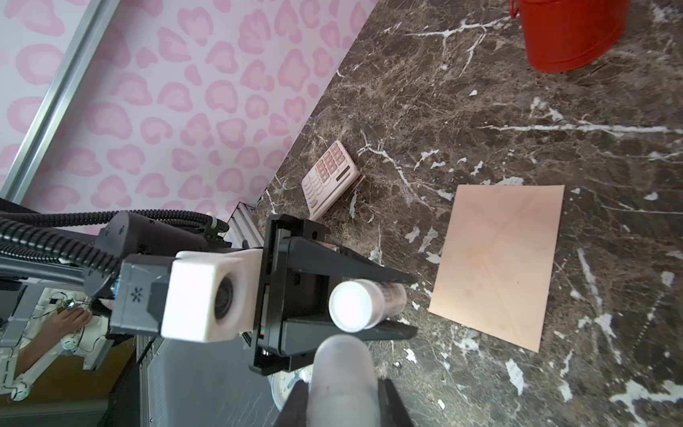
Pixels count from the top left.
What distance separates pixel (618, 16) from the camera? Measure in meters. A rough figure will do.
0.28 m
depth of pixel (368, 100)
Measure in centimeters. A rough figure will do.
54 cm
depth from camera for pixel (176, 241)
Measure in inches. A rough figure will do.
8 in
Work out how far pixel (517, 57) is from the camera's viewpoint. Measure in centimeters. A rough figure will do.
37 cm
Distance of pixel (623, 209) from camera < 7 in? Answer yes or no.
No
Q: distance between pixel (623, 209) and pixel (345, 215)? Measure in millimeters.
342 mm
